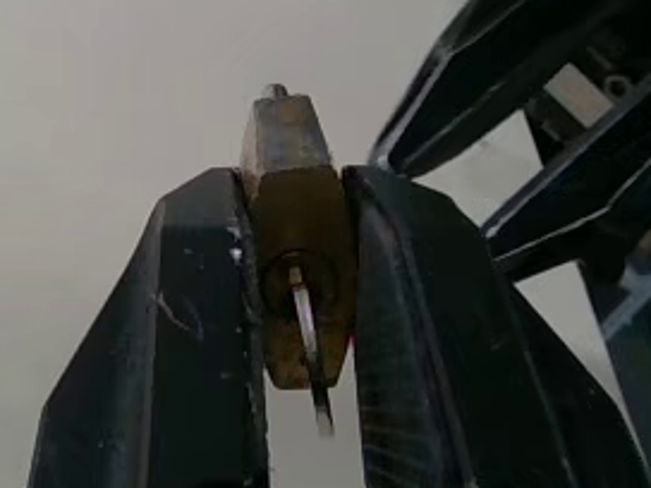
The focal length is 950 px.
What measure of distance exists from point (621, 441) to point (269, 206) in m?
0.041

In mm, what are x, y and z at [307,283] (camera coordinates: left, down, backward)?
(2, 4, -96)

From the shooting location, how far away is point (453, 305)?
0.074 metres

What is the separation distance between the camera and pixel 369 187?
93 mm

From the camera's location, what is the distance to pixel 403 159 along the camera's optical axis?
0.440ft

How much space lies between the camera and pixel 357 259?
3.82 inches

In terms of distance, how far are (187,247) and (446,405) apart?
2.6cm

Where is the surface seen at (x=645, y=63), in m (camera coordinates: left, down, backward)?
(-0.051, -0.030, -0.158)

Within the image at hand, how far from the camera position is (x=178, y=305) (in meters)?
0.073

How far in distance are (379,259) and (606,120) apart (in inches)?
3.00

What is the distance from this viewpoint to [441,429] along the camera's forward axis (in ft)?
0.215

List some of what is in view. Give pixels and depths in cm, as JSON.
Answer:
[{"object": "brass padlock", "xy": [297, 238], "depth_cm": 9.6}]

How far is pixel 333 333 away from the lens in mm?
98

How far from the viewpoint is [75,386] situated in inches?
2.75

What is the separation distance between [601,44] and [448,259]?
3.62 inches
